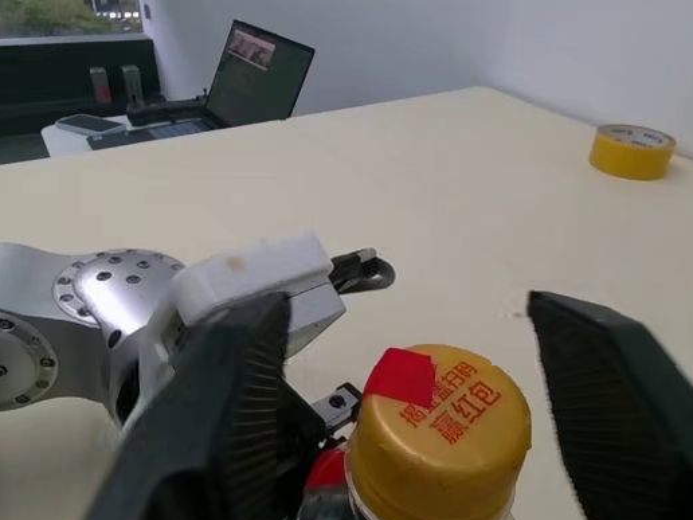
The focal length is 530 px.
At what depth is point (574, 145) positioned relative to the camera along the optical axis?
2.088 ft

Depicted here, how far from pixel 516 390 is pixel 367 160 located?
50.8 centimetres

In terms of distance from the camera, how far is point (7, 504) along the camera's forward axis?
0.808 feet

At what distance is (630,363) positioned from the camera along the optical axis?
0.232 ft

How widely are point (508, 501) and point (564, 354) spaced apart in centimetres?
2.7

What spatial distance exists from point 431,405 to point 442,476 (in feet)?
0.04

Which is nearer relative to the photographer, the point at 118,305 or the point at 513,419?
the point at 513,419

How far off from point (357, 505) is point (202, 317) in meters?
0.06

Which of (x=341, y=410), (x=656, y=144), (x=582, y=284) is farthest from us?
(x=656, y=144)

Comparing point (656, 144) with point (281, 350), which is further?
point (656, 144)

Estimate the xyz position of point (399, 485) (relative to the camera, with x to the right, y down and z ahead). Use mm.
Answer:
(8, 35, 81)

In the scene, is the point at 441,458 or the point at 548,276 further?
the point at 548,276

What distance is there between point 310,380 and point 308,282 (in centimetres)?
18.0

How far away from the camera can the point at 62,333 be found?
0.20m

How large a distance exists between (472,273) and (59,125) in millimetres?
853

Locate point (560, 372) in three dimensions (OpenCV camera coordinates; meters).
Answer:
(0.036, 0.019, 0.089)

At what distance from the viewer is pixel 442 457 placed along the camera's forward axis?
3.09 inches

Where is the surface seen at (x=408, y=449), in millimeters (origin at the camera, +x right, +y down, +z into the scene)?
(9, 29, 79)

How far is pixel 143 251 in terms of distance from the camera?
236mm

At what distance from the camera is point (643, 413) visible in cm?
6.6

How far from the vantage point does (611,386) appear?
7.3cm

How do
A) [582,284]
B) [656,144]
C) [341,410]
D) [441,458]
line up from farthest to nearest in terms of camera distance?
[656,144] → [582,284] → [341,410] → [441,458]

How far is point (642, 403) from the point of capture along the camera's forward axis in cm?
6.6
